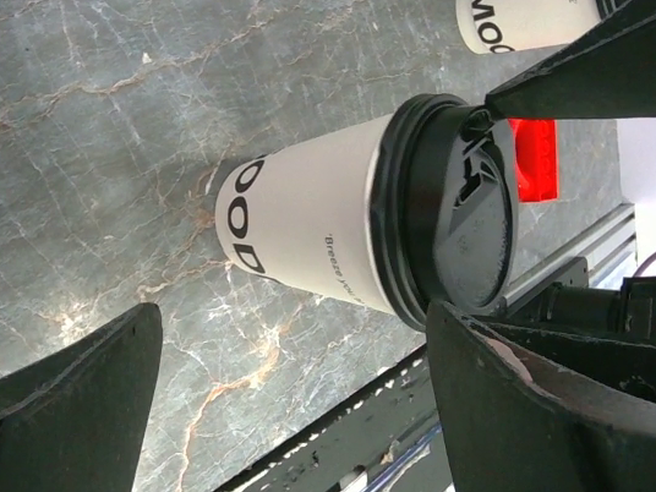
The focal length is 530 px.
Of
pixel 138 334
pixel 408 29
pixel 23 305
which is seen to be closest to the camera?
pixel 138 334

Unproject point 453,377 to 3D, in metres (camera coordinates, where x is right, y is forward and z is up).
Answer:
(0.029, 0.126, -0.031)

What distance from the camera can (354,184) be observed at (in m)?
0.182

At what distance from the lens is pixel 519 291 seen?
19.94 inches

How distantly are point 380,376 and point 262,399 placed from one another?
0.105 metres

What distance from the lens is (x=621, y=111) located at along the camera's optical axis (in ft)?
0.593

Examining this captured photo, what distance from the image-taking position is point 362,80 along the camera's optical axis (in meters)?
0.339

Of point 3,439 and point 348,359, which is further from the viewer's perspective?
point 348,359

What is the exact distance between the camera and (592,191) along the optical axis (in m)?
0.640

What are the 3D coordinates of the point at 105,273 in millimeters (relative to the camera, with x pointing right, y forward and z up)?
(-96, 223, -12)

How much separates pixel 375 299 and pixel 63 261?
0.127m

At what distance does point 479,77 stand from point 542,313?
0.737ft

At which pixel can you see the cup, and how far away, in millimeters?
[311,229], 202 millimeters

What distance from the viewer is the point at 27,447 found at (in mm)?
73

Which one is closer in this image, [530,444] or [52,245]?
[530,444]

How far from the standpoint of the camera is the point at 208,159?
25.8cm

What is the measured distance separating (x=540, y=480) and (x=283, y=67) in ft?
0.838

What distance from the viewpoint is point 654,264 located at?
75.6 cm
